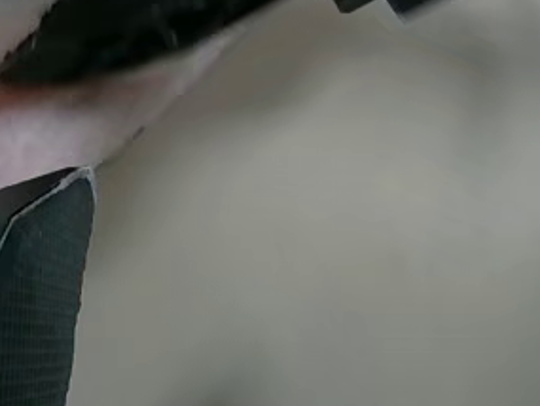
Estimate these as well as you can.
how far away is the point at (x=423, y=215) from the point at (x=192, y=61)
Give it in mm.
Straight line: 68 millimetres.
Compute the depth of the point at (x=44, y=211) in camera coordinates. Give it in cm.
About 8.5 centimetres.
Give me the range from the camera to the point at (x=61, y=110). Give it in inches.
It's about 6.5 inches away.
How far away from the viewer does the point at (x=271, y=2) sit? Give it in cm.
14.7 centimetres.
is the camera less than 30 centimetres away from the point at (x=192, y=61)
Yes
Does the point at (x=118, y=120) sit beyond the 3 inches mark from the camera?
Yes
